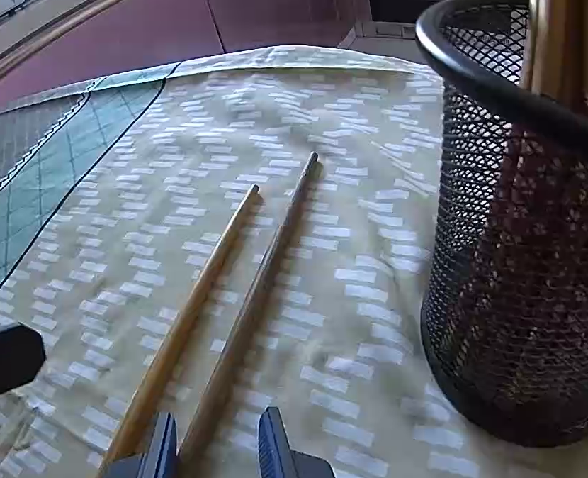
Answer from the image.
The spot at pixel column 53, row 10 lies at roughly 0.59 m from the camera.
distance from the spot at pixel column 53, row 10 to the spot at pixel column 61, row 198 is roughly 0.57 m
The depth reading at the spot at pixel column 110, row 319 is 0.16 m.
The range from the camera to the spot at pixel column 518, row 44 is 0.10 m.
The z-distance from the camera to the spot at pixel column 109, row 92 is 0.34 m.
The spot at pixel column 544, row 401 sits 0.10 m from the camera.
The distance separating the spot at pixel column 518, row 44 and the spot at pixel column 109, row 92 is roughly 0.33 m.
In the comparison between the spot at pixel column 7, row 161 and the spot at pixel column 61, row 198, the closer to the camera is the spot at pixel column 61, row 198.
